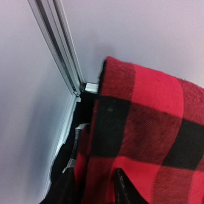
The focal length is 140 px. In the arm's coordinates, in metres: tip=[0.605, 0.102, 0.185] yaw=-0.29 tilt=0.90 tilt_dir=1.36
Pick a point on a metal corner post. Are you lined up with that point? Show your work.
Metal corner post: at (58, 46)
Spot straight below the gripper: (94, 174)
Gap right in the image ~ -0.064 m
Gap up in the image ~ 0.186 m
Image right, in the arm's axes = (cos(yaw), sin(yaw)) = (cos(-0.29), sin(-0.29)) = (0.958, -0.286)
Image up, in the arm's axes = (-sin(yaw), cos(yaw)) = (0.286, 0.958)
Move = gap right * image right + gap up * image up = -0.064 * (0.958, -0.286) + 0.186 * (0.286, 0.958) = (-0.008, 0.196) m
Goal = tip + move = (0.605, 0.102) + (-0.008, 0.196) = (0.597, 0.298) m
Distance to move = sqrt((-0.008)**2 + 0.196**2) = 0.196 m
Lined up (within 0.02 m)? 0.196 >= 0.02, so no
